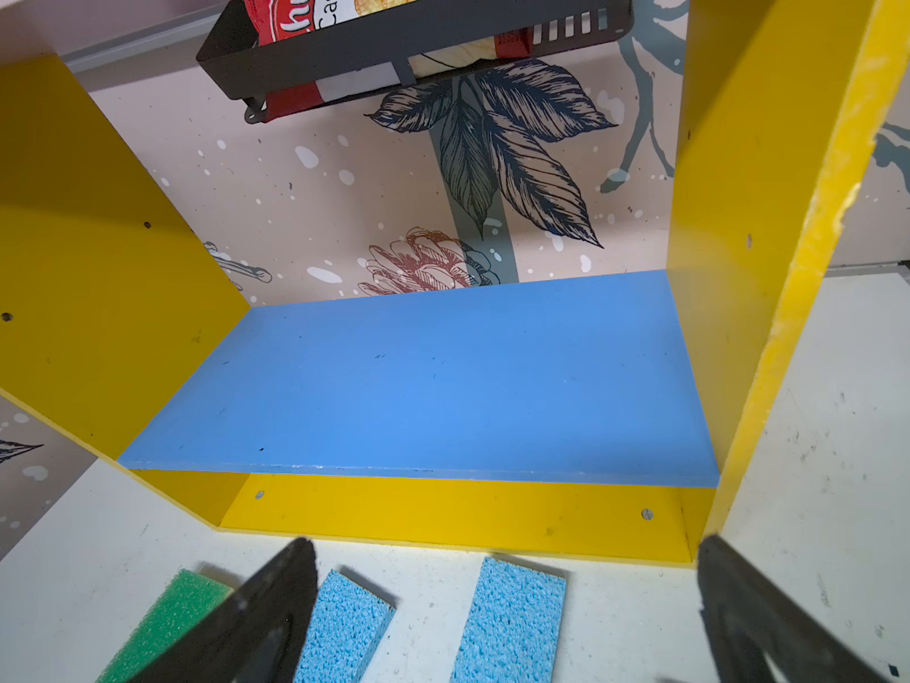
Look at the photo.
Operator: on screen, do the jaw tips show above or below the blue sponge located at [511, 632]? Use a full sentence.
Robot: The jaw tips appear above the blue sponge located at [511, 632] in the shot.
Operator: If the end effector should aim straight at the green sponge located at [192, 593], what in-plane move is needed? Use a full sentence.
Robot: Aligning the claw with the green sponge located at [192, 593] in the gripper frame takes 30.0 centimeters left and 28.6 centimeters down.
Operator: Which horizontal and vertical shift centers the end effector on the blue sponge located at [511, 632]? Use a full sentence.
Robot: Lining up the fingers on the blue sponge located at [511, 632] means moving them 0.5 centimeters right and 24.5 centimeters down.
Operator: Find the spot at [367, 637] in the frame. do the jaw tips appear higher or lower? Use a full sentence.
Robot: In the frame, the jaw tips appear higher than the spot at [367, 637].
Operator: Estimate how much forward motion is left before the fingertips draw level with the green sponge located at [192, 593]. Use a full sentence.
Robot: The green sponge located at [192, 593] lies ahead of the gripper tips, along the gripper axis, by 16.6 centimeters.
